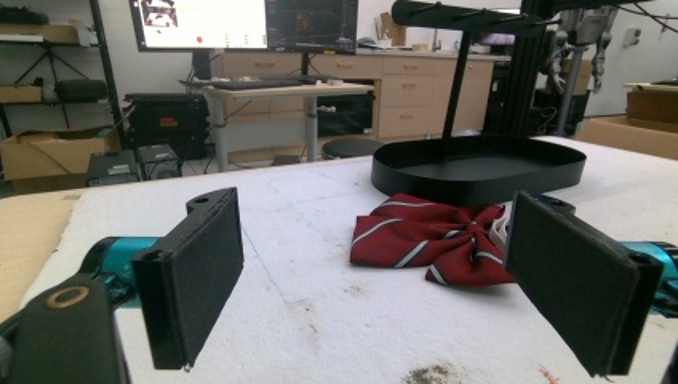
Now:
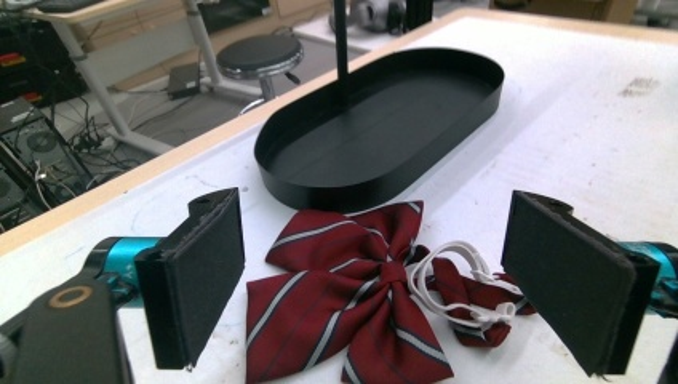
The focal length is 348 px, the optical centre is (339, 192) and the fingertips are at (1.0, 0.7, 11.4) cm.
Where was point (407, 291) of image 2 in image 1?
[487, 237]
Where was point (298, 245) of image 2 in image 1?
[397, 207]
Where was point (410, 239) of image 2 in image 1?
[493, 217]
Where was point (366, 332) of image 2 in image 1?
[450, 254]
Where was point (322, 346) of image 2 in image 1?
[412, 255]
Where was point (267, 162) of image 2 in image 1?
[383, 162]
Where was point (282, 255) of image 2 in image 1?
[384, 210]
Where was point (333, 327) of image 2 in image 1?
[422, 246]
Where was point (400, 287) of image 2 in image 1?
[482, 235]
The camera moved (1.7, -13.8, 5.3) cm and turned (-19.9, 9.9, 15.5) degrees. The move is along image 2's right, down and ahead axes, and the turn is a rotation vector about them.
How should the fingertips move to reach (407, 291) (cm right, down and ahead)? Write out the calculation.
Same point in image 1: (487, 237)
Lens distortion: small
Without the rotation = (487, 237) rotated by (19.9, -9.9, -15.5) degrees = (414, 84)
Disparity in y = 84 - 291 = -207 px
Pixels from centre = 84 - 192 = -108 px
Depth = (focal length * move down - pixels from centre * move ahead) / disparity = (348 * (-13.8) - (-108) * 5.3) / (-207) = (-4802.4 - (-572.4)) / (-207) = -4230 / (-207) = 20.4 cm
Right of the camera = (x - centre x) * depth / focal length = (407 - 339) * 20.4 / 348 = 4.0 cm
Down from the camera = (y - centre y) * depth / focal length = (291 - 192) * 20.4 / 348 = 5.8 cm
From the fingertips = (right, down, depth) - fingertips = (4.0, 5.8, 20.4) - (1.0, 0.7, 11.4) = (3.0, 5.1, 9.0) cm
Between the fingers? no
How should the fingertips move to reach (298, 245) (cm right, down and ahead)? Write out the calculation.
Same point in image 1: (397, 207)
Lens distortion: small
Without the rotation = (397, 207) rotated by (19.9, -9.9, -15.5) degrees = (323, 76)
Disparity in y = 76 - 245 = -169 px
Pixels from centre = 76 - 192 = -116 px
Depth = (focal length * move down - pixels from centre * move ahead) / disparity = (348 * (-13.8) - (-116) * 5.3) / (-169) = (-4802.4 - (-614.8)) / (-169) = -4187.6 / (-169) = 24.8 cm
Right of the camera = (x - centre x) * depth / focal length = (298 - 339) * 24.8 / 348 = -2.9 cm
Down from the camera = (y - centre y) * depth / focal length = (245 - 192) * 24.8 / 348 = 3.8 cm
From the fingertips = (right, down, depth) - fingertips = (-2.9, 3.8, 24.8) - (1.0, 0.7, 11.4) = (-3.9, 3.1, 13.4) cm
Between the fingers? no
